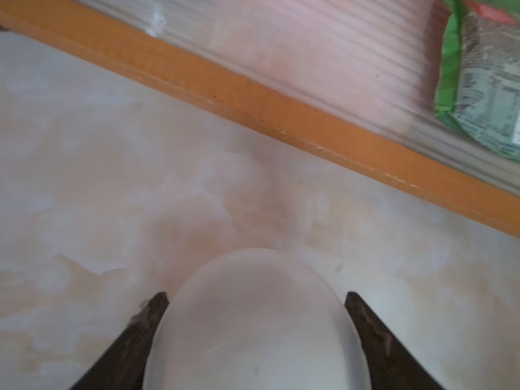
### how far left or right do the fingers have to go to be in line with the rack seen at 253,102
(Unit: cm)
0.2 cm left

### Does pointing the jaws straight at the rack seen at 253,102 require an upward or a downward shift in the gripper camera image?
up

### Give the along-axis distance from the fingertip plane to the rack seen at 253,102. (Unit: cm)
about 5.9 cm

